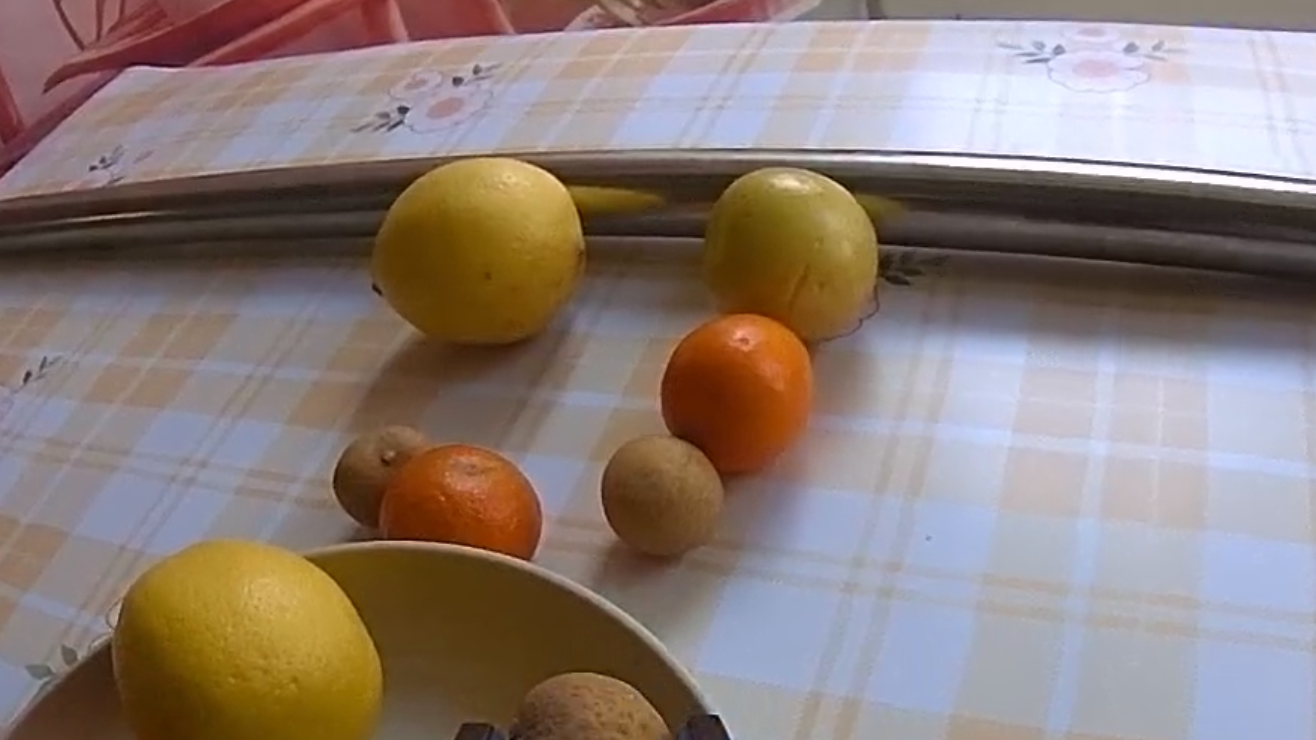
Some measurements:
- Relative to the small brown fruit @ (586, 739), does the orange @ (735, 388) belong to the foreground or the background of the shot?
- The background
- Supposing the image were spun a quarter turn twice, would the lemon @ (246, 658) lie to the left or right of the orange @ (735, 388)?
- Right
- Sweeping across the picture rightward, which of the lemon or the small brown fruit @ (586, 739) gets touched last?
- The small brown fruit
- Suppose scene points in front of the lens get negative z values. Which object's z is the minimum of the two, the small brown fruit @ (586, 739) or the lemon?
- The lemon
